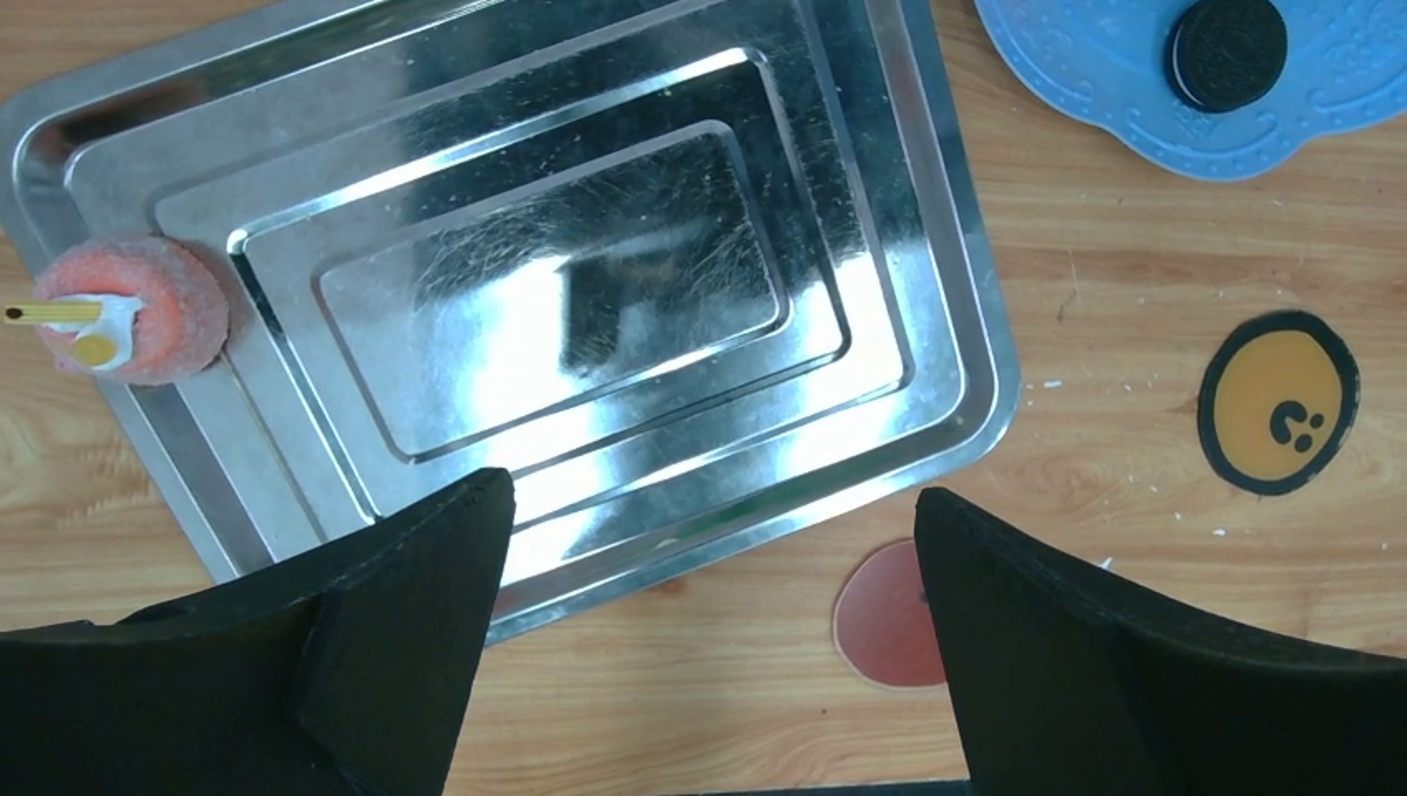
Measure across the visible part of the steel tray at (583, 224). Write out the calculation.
True size ≈ 34.7 cm
Edge pixels: (115, 412), (957, 132)
Size in the image = √((957 - 115)² + (412 - 132)²) = 887 px
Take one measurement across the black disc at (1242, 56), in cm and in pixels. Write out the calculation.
True size ≈ 5.0 cm
Edge pixels: (1167, 56), (1286, 56)
Size in the image = 1286 - 1167 = 119 px
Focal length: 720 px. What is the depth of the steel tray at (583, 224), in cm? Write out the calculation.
Distance from the camera = focal length · true size / size in the image = 720 · 34.7 / 887 = 28.2 cm
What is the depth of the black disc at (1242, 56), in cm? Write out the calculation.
Distance from the camera = focal length · true size / size in the image = 720 · 5.0 / 119 = 30.3 cm
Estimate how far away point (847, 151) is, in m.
0.292
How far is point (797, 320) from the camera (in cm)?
30.6
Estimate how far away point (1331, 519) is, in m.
0.360
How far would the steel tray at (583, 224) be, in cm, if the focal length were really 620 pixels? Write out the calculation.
Distance from the camera = focal length · true size / size in the image = 620 · 34.7 / 887 = 24.3 cm
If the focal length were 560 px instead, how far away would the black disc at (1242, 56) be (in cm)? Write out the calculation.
Distance from the camera = focal length · true size / size in the image = 560 · 5.0 / 119 = 23.5 cm
